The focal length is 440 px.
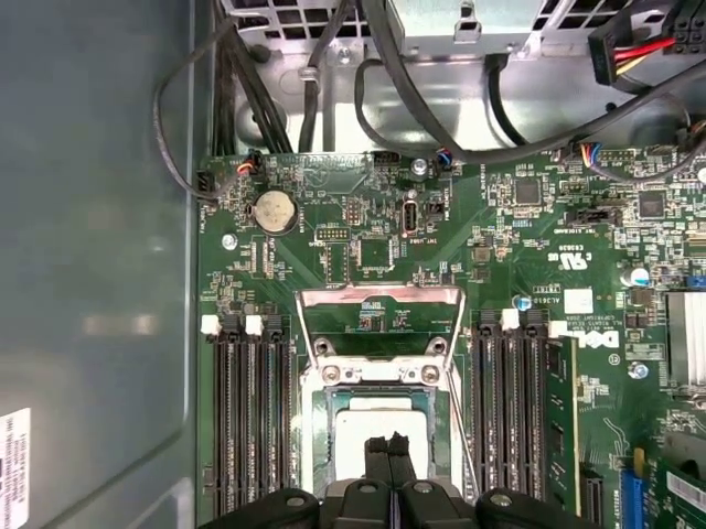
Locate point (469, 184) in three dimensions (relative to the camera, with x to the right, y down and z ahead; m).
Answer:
(0.057, -0.042, 0.212)

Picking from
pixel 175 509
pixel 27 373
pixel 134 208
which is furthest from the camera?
pixel 175 509

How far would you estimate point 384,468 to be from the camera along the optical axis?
4.94 inches

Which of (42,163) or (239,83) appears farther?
(239,83)

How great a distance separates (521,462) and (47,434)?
0.615 feet

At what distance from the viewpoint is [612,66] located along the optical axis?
6.94 inches

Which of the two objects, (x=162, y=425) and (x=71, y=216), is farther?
(x=162, y=425)

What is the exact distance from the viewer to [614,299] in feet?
0.673

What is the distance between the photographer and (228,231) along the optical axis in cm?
21.8

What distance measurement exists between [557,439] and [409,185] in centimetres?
13.2

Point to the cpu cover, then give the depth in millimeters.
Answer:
(381, 295), 211 millimeters

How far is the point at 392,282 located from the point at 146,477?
13.3 centimetres

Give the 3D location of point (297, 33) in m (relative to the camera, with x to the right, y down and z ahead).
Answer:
(-0.028, -0.121, 0.222)

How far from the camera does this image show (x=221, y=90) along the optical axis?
0.771ft

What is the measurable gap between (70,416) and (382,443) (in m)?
0.098

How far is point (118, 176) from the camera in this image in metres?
0.156

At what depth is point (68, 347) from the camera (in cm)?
13.1

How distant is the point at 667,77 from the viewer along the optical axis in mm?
206
